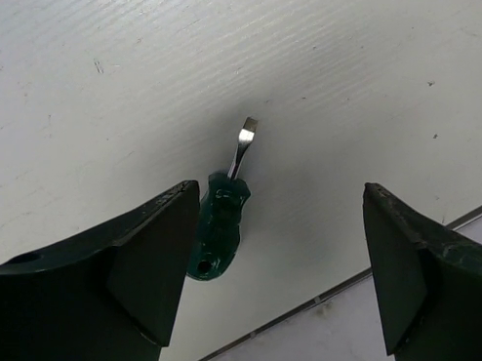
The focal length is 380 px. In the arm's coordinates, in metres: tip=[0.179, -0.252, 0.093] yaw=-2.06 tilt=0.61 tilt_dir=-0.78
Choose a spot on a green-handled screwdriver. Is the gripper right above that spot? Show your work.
Green-handled screwdriver: at (217, 239)
Where the gripper would land: (259, 135)
Offset right in the image ≈ -0.027 m
Offset up in the image ≈ -0.051 m
Image right, in the arm's axes = (cos(yaw), sin(yaw)) = (cos(-2.06), sin(-2.06)) = (-0.470, -0.883)
Image up, in the arm's axes = (-sin(yaw), cos(yaw)) = (0.883, -0.470)
Move = offset right × image right + offset up × image up = -0.027 × (-0.470, -0.883) + (-0.051) × (0.883, -0.470) = (-0.032, 0.048) m
New position = tip + move = (0.179, -0.252) + (-0.032, 0.048) = (0.147, -0.204) m
Length of the move = √((-0.032)² + 0.048²) = 0.058 m
Lined up (within 0.02 m)? 0.058 ≥ 0.02, so no
